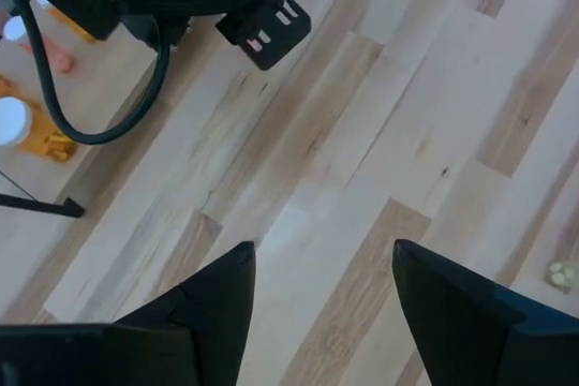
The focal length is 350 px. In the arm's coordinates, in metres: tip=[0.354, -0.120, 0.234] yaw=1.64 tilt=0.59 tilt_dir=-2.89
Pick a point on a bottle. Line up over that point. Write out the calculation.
Bottle: pixel (60, 59)
Spot straight below the gripper: (333, 271)
Error right in the image ≈ -0.288 m
Error up in the image ≈ 0.227 m
Image right, in the arm's axes = (cos(yaw), sin(yaw)) = (cos(1.64), sin(1.64)) = (-0.069, 0.998)
Image up, in the arm's axes = (-sin(yaw), cos(yaw)) = (-0.998, -0.069)
Move = error right · image right + error up · image up = -0.288 · (-0.069, 0.998) + 0.227 · (-0.998, -0.069) = (-0.207, -0.303) m
New position = tip + move = (0.354, -0.120) + (-0.207, -0.303) = (0.147, -0.423) m
Distance to move = √((-0.207)² + (-0.303)²) = 0.367 m
Lined up before moving (within 0.02 m)? 0.367 ≥ 0.02, so no
